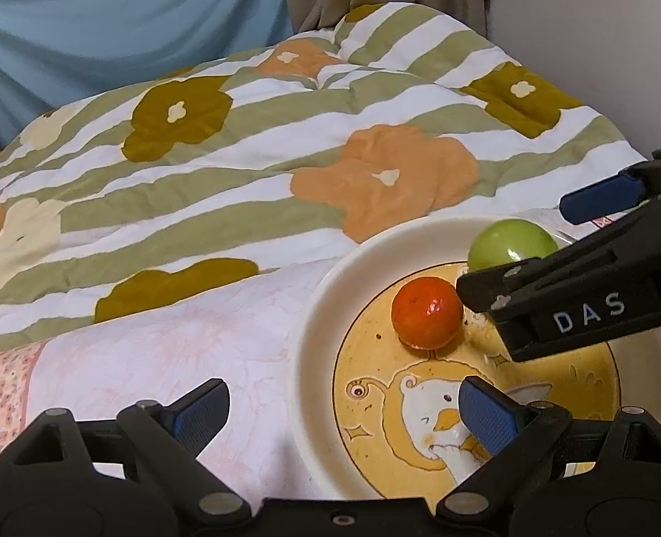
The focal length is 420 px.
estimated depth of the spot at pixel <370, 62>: 898 mm
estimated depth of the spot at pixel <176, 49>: 1145 mm
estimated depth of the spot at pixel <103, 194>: 668 mm
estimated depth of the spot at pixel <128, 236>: 613 mm
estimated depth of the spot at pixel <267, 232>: 556 mm
